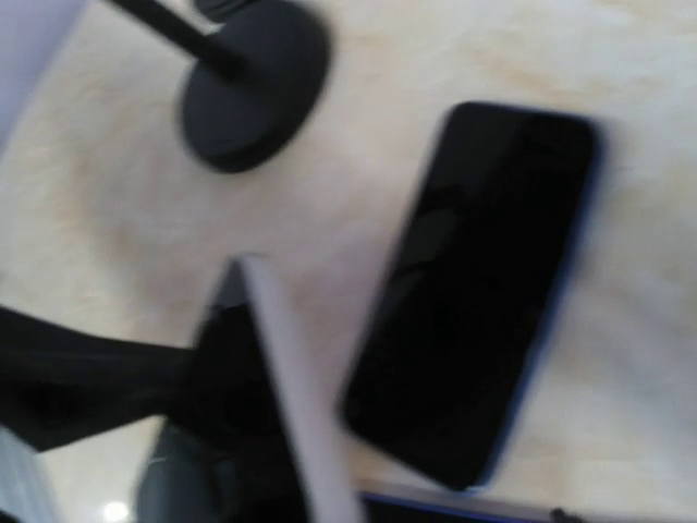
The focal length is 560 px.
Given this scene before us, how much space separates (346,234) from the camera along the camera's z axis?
255 millimetres

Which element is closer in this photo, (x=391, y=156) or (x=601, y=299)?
(x=601, y=299)

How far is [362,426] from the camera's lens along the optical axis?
217 mm

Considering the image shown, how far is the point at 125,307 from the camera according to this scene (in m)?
0.34

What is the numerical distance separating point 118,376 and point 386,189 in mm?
144

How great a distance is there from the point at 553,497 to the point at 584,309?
6.6 cm

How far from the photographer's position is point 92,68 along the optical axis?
0.48 metres

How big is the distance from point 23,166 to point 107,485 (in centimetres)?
35.8

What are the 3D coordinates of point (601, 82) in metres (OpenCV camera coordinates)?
(0.103, -0.072, 0.204)

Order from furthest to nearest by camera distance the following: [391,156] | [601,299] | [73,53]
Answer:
[73,53] > [391,156] > [601,299]

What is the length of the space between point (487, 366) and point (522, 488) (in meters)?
0.04

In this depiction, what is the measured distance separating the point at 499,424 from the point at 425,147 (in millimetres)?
123

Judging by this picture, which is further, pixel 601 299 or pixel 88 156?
pixel 88 156

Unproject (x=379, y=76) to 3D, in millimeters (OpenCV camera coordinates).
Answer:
(18, -93, 270)

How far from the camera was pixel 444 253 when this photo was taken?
216 millimetres

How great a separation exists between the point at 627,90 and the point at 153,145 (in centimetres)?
30.1

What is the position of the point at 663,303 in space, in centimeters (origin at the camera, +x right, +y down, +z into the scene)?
(10.8, 1.4, 17.1)

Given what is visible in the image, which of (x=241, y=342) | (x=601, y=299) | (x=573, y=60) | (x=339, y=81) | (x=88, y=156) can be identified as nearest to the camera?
(x=241, y=342)

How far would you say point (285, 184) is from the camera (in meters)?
0.29

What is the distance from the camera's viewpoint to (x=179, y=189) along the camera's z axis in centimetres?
34.0

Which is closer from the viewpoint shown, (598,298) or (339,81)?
(598,298)

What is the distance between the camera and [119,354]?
0.14m

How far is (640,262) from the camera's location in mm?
179
